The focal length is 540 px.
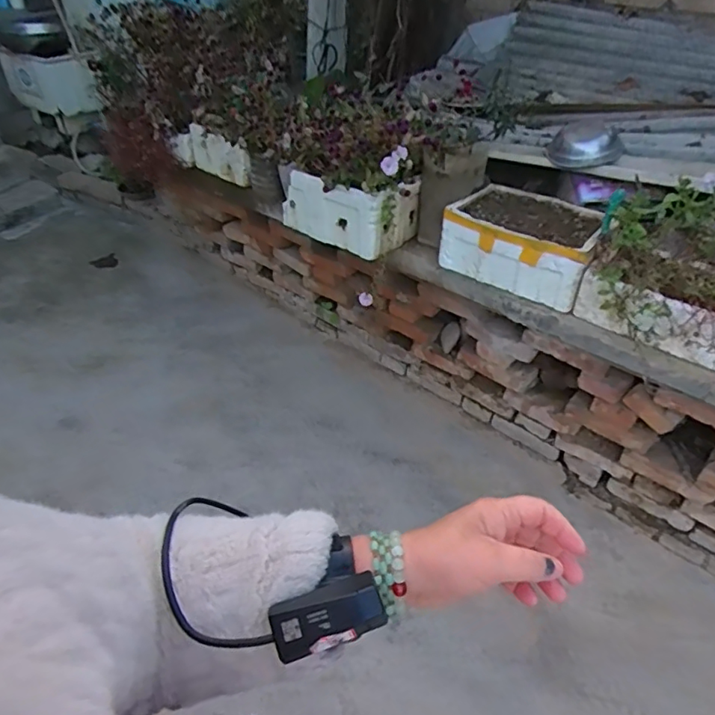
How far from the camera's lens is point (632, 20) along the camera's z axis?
2.006m

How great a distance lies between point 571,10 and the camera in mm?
2090

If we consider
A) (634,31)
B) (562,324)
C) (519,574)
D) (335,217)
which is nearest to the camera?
(519,574)

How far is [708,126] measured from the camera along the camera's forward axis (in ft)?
4.908

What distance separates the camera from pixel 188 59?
208.8 centimetres

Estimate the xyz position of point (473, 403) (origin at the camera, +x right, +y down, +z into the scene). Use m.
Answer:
(0.416, 0.166, 1.953)

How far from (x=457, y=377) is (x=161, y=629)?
1685 millimetres

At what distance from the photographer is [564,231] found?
55.69 inches

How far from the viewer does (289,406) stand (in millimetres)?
2038

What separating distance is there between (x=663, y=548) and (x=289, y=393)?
1.322m

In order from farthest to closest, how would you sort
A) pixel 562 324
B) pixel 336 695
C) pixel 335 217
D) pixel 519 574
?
1. pixel 335 217
2. pixel 562 324
3. pixel 336 695
4. pixel 519 574

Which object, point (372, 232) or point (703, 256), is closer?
point (703, 256)

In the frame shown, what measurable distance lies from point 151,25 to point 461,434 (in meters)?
2.025

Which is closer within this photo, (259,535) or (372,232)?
(259,535)

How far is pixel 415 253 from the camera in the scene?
5.640 ft

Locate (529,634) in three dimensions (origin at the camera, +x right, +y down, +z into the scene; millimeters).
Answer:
(437, 706, 1382)

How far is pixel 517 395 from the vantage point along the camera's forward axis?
1.764 m

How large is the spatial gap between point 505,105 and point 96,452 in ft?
5.671

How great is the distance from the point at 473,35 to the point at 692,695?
238.0 centimetres

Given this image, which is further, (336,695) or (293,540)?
(336,695)

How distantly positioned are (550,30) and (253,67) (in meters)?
1.157

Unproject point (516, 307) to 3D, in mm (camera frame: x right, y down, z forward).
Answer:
(441, -138, 1507)

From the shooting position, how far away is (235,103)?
173.7 cm
